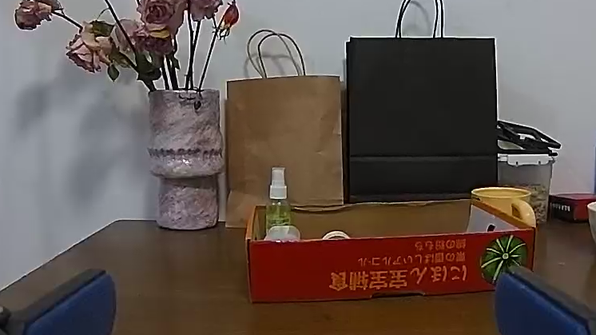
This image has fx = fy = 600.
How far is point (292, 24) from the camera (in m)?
1.10
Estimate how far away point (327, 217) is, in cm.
86.0
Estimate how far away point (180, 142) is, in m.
0.99
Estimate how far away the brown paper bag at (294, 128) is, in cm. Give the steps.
Physical size ≈ 20.6 cm
Opposite edges: (226, 128), (340, 128)
Size in the image = 340 - 226 = 114 px
Depth = focal length * physical size / size in the image = 600 * 20.6 / 114 = 108.4 cm
